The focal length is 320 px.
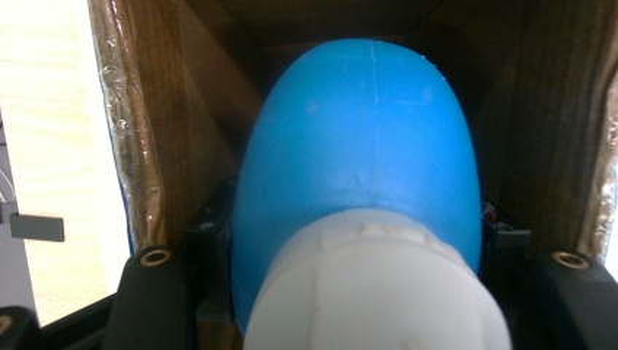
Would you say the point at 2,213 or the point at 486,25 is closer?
the point at 486,25

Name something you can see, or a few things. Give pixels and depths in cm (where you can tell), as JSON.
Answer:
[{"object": "white cap", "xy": [375, 285]}, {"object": "rounded bottle", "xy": [357, 153], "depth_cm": 7.0}]

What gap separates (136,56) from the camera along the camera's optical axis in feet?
0.216

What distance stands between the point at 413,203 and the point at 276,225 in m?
0.031

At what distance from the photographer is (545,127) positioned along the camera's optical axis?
0.082 metres

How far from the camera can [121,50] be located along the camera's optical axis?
6.1 centimetres

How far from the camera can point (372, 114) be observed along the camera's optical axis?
0.235 feet

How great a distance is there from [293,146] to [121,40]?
0.040 m

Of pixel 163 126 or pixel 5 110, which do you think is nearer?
pixel 163 126

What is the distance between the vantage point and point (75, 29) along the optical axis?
0.233m

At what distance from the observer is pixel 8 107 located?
250 millimetres

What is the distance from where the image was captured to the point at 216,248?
7.4 cm

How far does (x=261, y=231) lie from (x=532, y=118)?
0.261 feet

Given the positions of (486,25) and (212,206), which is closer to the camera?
(212,206)

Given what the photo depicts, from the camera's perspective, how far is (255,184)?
0.248 feet

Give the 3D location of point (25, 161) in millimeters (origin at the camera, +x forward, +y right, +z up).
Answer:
(258, -234, 12)

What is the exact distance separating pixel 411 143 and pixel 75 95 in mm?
273

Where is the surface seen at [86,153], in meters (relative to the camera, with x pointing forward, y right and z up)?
(0.253, -0.179, 0.018)
